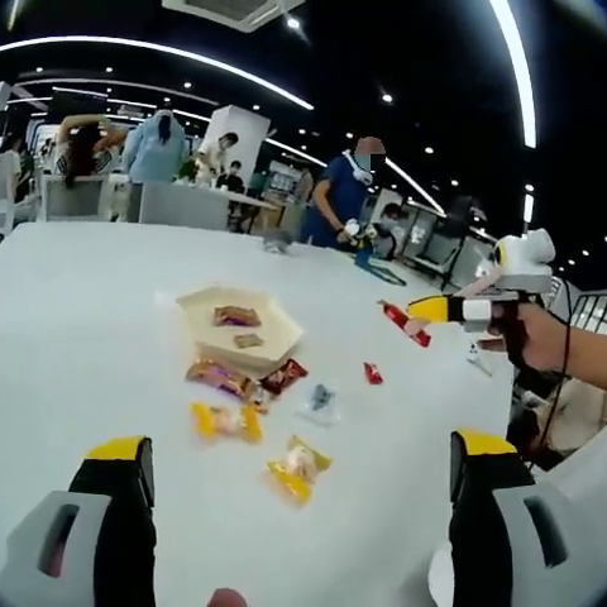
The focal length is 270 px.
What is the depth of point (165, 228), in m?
0.865
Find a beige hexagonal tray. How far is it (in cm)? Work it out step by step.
Position in the image: (280, 331)
Edges: (183, 312), (297, 340)
Size in the image = sqrt((297 - 183)^2 + (340 - 312)^2) = 117 px
Actual size ≈ 19.6 cm
Depth = focal length * actual size / size in the image = 270 * 19.6 / 117 = 45.2 cm
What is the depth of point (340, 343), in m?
0.539
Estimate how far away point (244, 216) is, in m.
4.395
